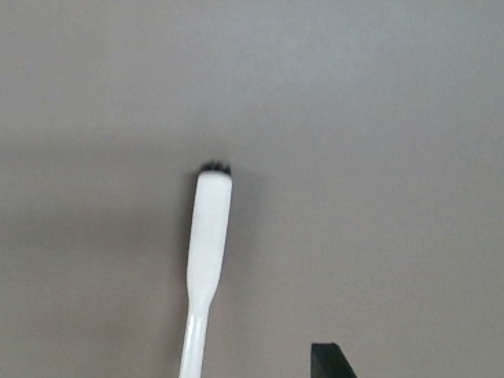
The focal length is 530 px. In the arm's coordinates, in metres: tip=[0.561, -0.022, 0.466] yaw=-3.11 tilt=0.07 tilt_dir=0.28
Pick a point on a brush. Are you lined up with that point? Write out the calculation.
Brush: pixel (208, 242)
Going straight down, the gripper lands at: (203, 158)
Error right in the image ≈ 0.006 m
Error up in the image ≈ -0.090 m
Image right, in the arm's axes = (cos(yaw), sin(yaw)) = (cos(-3.11), sin(-3.11)) = (-1.000, -0.032)
Image up, in the arm's axes = (-sin(yaw), cos(yaw)) = (0.032, -1.000)
Move = error right × image right + error up × image up = 0.006 × (-1.000, -0.032) + (-0.090) × (0.032, -1.000) = (-0.009, 0.090) m
Goal = tip + move = (0.561, -0.022) + (-0.009, 0.090) = (0.552, 0.068) m
Length of the move = √((-0.009)² + 0.090²) = 0.090 m
Lined up (within 0.02 m)? 0.090 ≥ 0.02, so no
